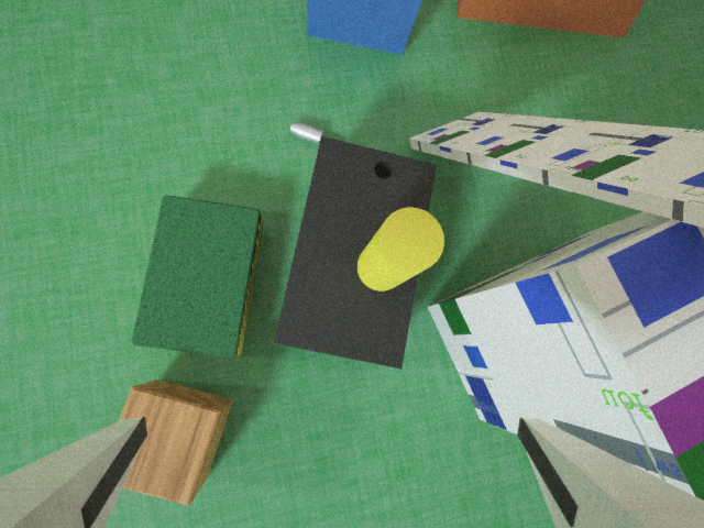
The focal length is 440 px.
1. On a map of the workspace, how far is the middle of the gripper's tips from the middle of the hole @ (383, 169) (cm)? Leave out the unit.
11.5
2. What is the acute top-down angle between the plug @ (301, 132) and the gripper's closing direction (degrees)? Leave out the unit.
18
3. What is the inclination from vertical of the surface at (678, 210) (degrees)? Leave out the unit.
0
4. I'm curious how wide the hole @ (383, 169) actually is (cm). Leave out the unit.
1.0
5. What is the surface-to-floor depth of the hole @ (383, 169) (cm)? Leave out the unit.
0.8
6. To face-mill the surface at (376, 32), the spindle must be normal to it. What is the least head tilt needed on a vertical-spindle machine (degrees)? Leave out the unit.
90
